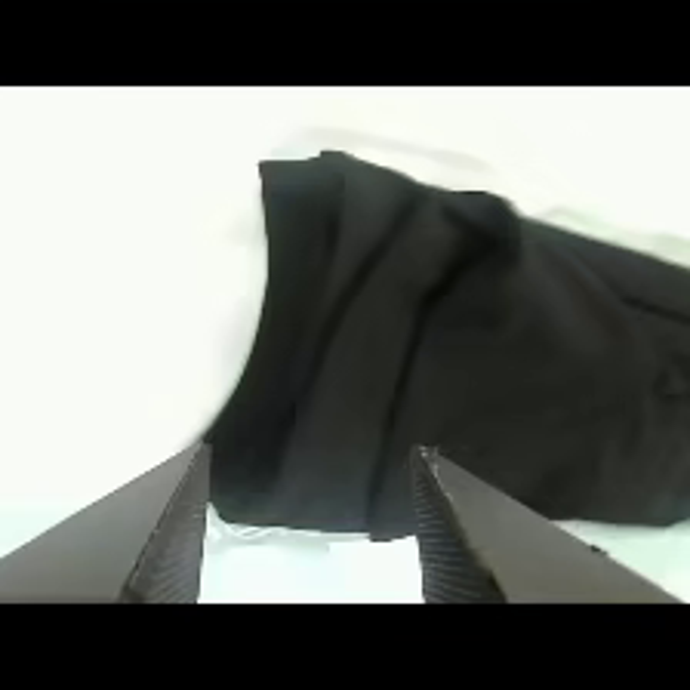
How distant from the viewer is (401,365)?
361 millimetres

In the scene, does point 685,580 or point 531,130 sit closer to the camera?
point 531,130

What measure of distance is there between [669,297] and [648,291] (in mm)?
18

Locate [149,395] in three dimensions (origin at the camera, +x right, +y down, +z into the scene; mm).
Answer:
(-73, 17, 314)

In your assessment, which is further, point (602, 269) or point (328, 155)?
point (602, 269)

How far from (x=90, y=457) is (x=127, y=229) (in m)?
0.10

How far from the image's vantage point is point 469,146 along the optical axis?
1.111 feet

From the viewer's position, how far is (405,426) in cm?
37.1

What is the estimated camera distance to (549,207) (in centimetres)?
37.5

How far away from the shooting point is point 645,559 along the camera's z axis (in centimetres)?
51.5

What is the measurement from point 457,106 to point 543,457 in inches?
7.92

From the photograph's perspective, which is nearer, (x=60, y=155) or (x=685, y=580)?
(x=60, y=155)

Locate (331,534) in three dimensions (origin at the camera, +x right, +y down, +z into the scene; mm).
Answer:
(5, 92, 382)

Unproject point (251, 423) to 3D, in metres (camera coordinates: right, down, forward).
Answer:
(-0.032, 0.030, 0.337)

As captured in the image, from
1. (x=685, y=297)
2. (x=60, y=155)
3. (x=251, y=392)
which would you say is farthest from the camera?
(x=685, y=297)

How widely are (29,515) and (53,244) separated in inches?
4.55

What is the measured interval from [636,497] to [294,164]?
0.30 metres

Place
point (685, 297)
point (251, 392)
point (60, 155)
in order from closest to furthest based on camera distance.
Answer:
point (60, 155), point (251, 392), point (685, 297)

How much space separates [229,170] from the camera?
292 mm

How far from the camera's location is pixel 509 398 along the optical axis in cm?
39.6

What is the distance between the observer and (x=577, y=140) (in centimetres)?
36.6

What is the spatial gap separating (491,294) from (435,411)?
0.07m

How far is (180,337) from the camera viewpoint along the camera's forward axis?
31.1cm
